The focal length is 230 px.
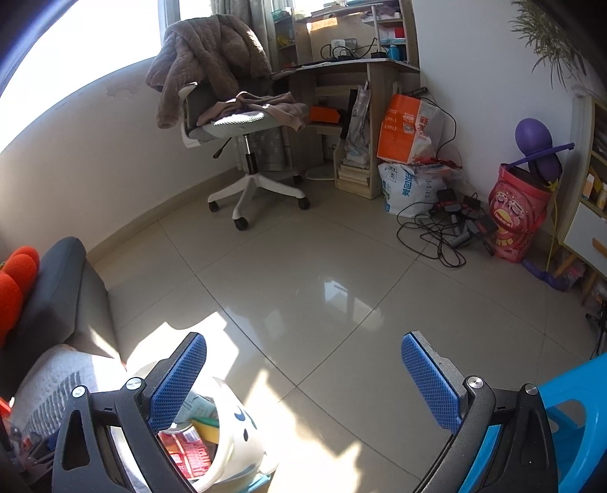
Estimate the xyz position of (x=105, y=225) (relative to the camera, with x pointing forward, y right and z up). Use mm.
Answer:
(1029, -1213, 249)

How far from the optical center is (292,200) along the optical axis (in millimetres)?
1189

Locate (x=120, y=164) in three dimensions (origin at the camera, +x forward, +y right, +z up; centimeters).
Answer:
(94.8, -107.2, 59.5)

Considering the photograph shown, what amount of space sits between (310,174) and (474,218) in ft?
3.325

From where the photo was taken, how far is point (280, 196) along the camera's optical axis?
1242 mm

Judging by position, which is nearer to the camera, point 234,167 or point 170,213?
point 170,213

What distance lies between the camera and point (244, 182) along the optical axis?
3.689 ft

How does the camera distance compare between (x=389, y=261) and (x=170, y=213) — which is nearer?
(x=389, y=261)

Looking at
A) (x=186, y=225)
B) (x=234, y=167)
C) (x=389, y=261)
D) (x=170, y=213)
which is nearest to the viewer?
(x=389, y=261)

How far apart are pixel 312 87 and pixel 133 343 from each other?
1.644 metres

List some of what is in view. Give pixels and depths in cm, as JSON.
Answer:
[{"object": "white office chair", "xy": [252, 181], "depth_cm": 110.9}, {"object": "desk", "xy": [353, 68], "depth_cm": 87.5}]

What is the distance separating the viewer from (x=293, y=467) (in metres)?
0.363

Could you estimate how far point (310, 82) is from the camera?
1148mm

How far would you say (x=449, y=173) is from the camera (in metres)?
0.807

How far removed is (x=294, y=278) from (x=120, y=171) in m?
1.217

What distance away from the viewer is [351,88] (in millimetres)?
1033

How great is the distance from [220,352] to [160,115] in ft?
2.938

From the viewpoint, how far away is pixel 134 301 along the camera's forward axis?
76.4 cm
